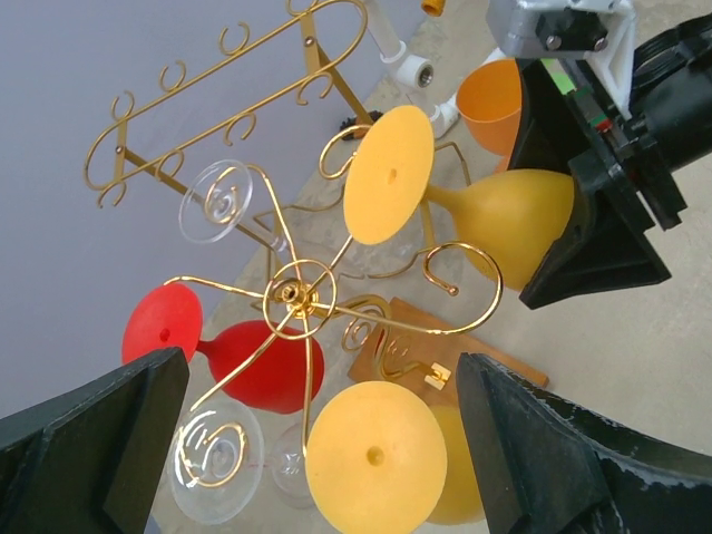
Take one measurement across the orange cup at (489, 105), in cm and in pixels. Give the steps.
Actual span ≈ 9.4 cm
Opposite edges: (489, 64), (489, 149)
Span in the image = 149 − 64 = 85 px
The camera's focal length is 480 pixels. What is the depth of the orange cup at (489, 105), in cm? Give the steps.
Depth = focal length × actual span / span in the image = 480 × 9.4 / 85 = 53.1 cm
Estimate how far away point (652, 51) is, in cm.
23.4
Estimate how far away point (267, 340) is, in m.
0.32
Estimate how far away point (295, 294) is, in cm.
31.2
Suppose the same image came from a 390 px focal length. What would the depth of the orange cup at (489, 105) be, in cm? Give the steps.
Depth = focal length × actual span / span in the image = 390 × 9.4 / 85 = 43.1 cm
